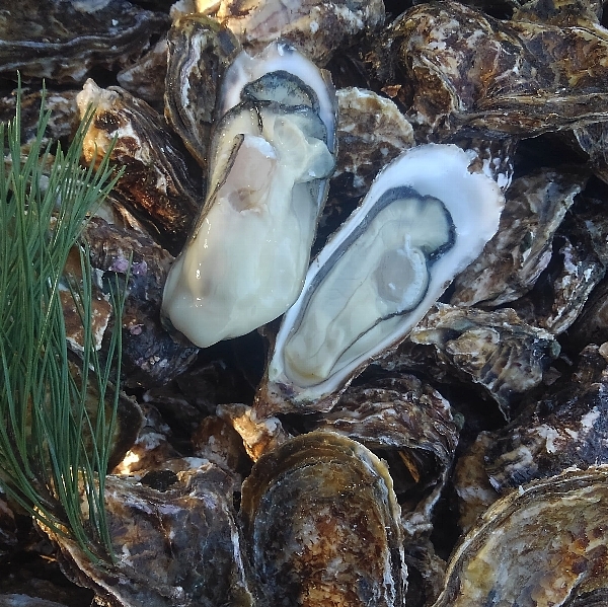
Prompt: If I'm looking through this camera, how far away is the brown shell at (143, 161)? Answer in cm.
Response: roughly 34.4 cm

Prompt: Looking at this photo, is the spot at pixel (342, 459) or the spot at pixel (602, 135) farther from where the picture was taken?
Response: the spot at pixel (602, 135)

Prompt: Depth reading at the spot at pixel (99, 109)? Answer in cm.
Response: roughly 34.1 cm

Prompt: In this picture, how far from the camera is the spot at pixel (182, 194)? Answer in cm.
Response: roughly 35.1 cm

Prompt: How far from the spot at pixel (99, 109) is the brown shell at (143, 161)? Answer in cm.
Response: roughly 2.5 cm

